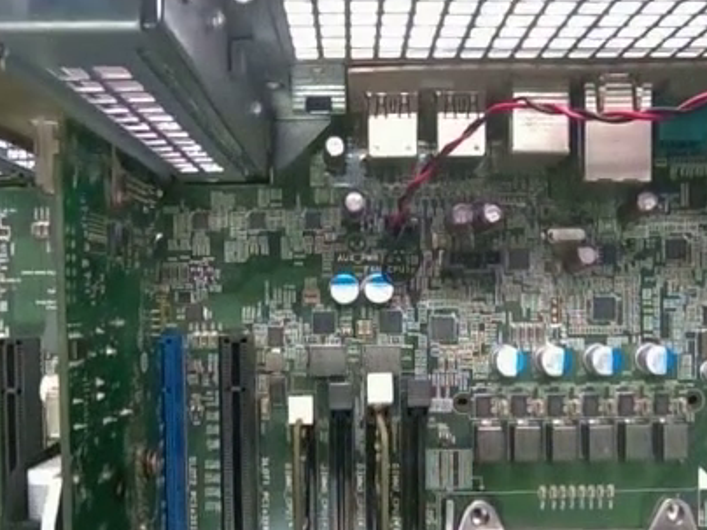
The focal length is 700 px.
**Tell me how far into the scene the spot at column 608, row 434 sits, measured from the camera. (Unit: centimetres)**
Approximately 18.8 cm.

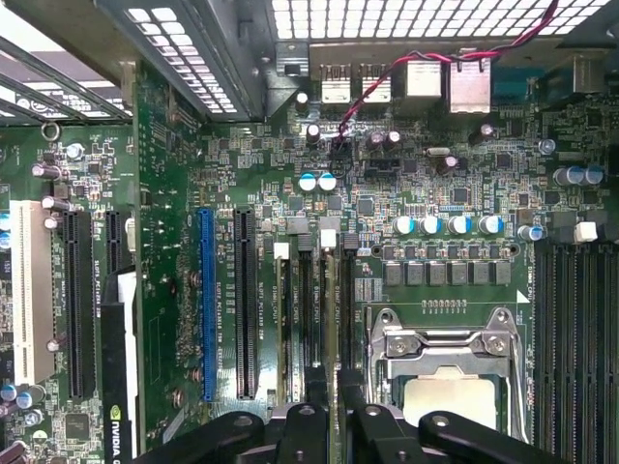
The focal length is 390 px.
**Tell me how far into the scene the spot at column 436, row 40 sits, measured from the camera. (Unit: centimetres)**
Approximately 14.9 cm.

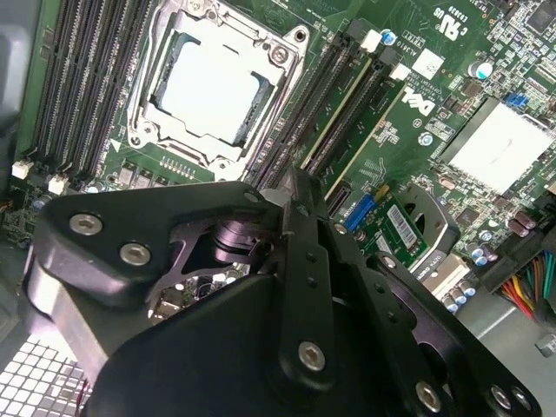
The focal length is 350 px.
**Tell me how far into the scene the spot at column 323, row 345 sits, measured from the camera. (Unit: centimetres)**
Approximately 6.9 cm.

